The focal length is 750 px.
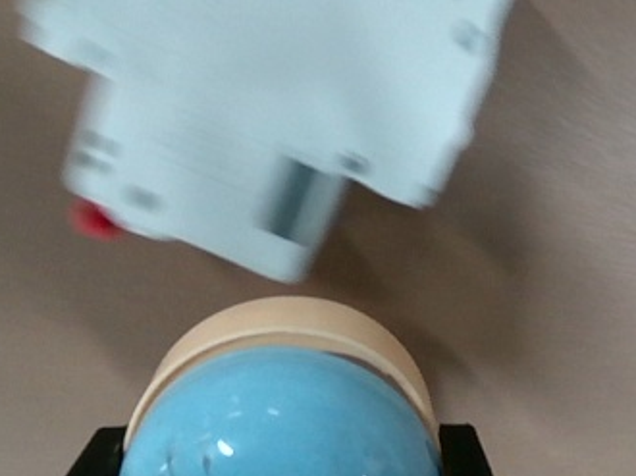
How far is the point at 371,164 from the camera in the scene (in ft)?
0.412

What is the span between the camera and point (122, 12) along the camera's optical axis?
0.124 metres

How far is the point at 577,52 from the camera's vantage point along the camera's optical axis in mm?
143

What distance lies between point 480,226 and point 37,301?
0.360ft

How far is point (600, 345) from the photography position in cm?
16.2

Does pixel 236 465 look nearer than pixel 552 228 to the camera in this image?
Yes

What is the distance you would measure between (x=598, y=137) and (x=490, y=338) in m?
0.050

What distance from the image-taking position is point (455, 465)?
138 mm

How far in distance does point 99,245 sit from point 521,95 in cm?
10.3

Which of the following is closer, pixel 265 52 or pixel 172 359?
pixel 265 52

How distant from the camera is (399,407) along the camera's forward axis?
0.125m

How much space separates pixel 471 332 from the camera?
0.167 metres

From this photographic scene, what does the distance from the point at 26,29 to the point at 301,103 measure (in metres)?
0.078

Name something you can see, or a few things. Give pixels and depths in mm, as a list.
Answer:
- grey circuit breaker [263, 105]: 125 mm

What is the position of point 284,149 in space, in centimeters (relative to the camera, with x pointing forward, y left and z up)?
(12.7, 0.6, 1.5)

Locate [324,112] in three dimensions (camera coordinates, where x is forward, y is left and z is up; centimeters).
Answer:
(12.3, -0.1, 2.1)

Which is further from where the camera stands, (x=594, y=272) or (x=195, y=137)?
(x=594, y=272)

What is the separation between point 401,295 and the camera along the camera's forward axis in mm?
168
